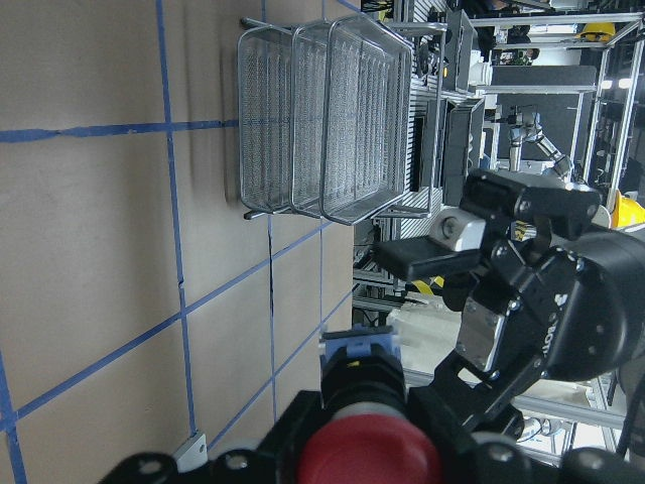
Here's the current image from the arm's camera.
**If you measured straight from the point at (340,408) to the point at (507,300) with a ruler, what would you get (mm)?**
As the crow flies, the point at (340,408) to the point at (507,300) is 107 mm.

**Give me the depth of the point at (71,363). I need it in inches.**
The point at (71,363) appears at a camera distance of 18.4 in.

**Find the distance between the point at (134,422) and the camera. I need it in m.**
From the viewpoint of this photo, the point at (134,422) is 0.561 m away.

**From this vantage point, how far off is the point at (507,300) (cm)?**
Measured from the camera, the point at (507,300) is 20.9 cm away.

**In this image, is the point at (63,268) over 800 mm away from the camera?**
No.

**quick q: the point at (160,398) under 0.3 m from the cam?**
No.

